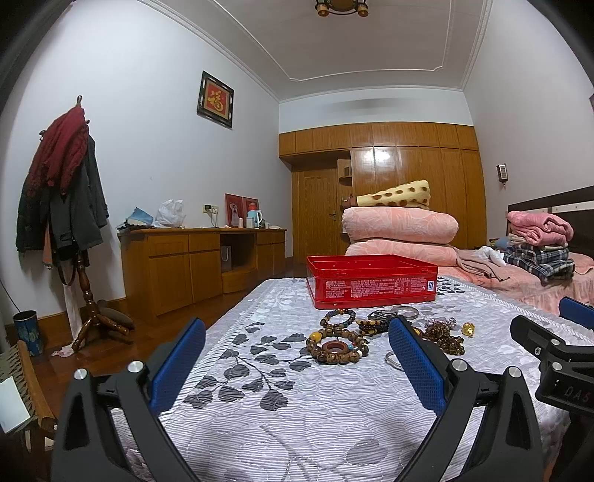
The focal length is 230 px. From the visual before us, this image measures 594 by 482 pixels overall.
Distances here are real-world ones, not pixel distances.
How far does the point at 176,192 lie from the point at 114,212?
2.306ft

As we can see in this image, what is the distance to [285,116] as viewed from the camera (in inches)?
148.55

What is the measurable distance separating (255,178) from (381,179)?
6.349 feet

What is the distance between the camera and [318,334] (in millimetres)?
255

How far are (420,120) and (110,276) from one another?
4536 mm

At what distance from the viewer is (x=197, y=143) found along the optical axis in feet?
6.973

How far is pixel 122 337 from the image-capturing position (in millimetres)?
1078

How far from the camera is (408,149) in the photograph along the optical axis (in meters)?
3.055

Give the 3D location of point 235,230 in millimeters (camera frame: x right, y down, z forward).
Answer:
(-582, -214, 2099)

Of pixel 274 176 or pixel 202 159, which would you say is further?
pixel 274 176

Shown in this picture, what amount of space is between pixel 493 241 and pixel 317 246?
2989 mm

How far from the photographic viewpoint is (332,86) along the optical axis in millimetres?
3248

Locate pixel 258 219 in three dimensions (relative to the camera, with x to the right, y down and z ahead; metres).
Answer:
(-0.454, -0.384, 2.617)

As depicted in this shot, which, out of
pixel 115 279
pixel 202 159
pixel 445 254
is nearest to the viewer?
pixel 445 254

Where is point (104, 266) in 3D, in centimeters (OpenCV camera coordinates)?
(-148.2, 10.6, 128.8)

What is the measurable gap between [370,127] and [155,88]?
318.3 cm

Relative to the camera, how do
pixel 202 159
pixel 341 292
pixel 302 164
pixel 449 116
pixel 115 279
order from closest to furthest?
pixel 341 292 < pixel 115 279 < pixel 202 159 < pixel 449 116 < pixel 302 164

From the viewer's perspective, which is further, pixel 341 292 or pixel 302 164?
pixel 302 164

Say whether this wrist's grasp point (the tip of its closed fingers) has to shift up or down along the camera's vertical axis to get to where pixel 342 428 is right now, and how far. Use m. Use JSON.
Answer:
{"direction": "down", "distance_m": 0.081}

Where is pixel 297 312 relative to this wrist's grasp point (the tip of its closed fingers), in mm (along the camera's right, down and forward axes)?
(1, 62, 228)

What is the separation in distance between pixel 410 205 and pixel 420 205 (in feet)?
0.224

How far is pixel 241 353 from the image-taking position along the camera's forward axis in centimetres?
22.0

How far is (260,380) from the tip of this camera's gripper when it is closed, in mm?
95

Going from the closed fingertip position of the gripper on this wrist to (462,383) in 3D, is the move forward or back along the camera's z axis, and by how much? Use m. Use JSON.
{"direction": "back", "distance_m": 0.080}

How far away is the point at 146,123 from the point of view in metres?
1.484

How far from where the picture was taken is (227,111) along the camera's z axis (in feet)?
8.156

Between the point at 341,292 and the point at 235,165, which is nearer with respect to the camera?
the point at 341,292
